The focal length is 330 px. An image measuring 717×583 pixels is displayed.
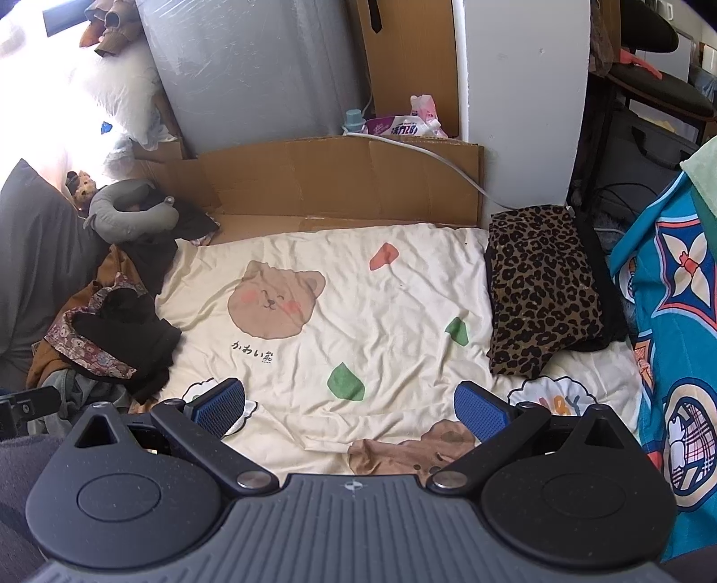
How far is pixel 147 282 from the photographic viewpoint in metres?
0.70

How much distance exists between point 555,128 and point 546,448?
2.125 ft

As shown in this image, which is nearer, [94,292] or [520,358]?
[520,358]

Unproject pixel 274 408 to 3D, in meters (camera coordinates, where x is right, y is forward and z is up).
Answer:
(-0.139, 0.522, -0.178)

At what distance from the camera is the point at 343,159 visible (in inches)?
27.30

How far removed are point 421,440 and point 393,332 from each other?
0.656 feet

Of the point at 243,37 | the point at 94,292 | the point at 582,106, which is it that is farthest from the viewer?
the point at 94,292

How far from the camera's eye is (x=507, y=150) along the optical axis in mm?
561

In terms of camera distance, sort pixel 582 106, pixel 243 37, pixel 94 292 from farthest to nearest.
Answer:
pixel 94 292 > pixel 243 37 > pixel 582 106

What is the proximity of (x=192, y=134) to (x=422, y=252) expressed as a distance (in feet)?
2.32

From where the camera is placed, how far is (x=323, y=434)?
0.48 meters

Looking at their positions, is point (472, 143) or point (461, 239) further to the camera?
point (461, 239)

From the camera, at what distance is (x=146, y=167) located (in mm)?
795

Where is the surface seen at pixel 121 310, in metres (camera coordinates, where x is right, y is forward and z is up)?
(-0.528, 0.603, -0.018)

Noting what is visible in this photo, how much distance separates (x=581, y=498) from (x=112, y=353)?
723mm

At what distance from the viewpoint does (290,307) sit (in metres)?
0.65

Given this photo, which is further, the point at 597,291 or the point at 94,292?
the point at 94,292

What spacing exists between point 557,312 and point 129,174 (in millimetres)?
1179

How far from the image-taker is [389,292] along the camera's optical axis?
638mm

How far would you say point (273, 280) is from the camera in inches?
27.65

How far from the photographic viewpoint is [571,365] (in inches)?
18.51

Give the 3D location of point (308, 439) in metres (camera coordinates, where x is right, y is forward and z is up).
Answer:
(-0.074, 0.472, -0.210)

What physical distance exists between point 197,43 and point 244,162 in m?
0.36
